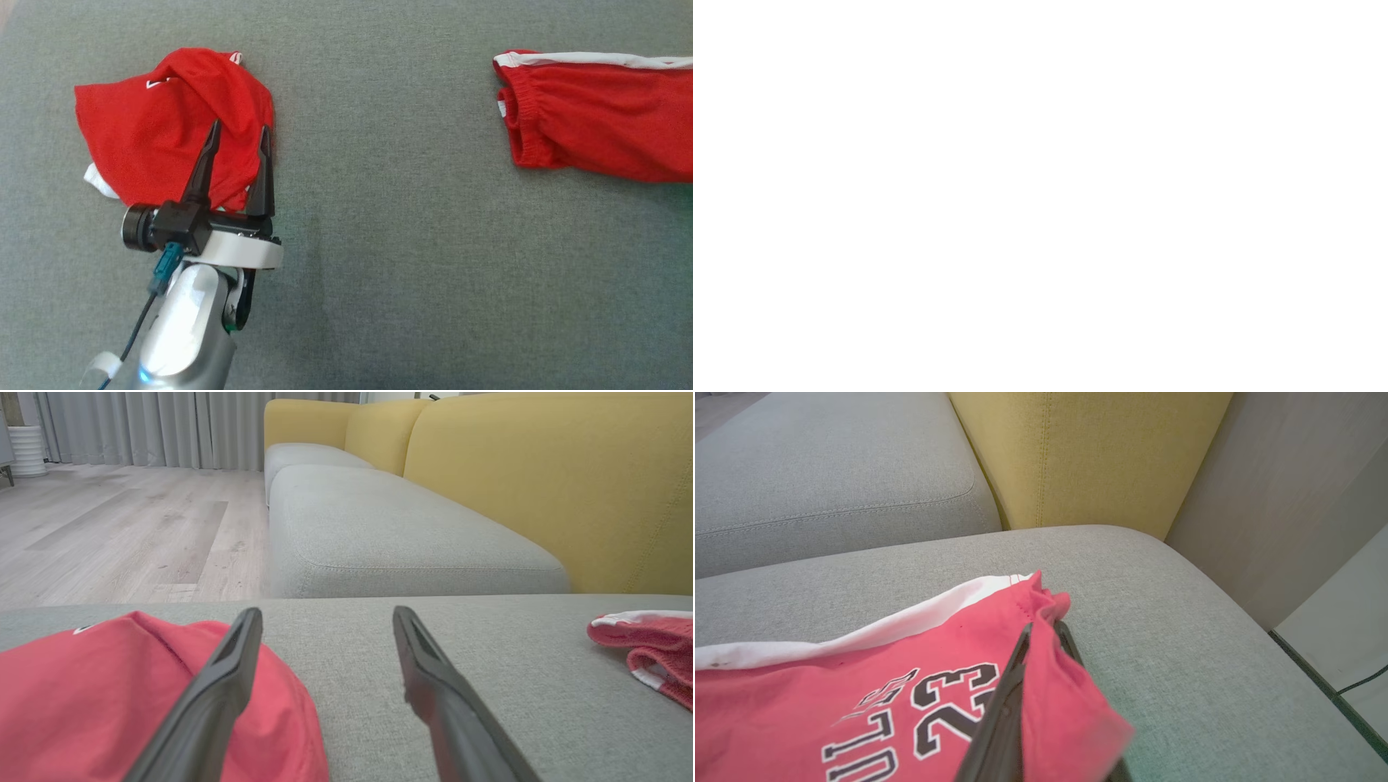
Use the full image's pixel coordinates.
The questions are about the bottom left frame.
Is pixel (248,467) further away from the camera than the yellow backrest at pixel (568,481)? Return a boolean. True
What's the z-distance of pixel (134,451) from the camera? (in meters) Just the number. 2.985
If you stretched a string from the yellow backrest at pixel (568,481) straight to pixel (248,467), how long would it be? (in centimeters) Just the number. 312.7
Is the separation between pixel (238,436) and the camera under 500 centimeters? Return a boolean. True
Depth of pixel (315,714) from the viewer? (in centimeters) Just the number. 18.6
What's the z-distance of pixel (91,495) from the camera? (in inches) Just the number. 77.1
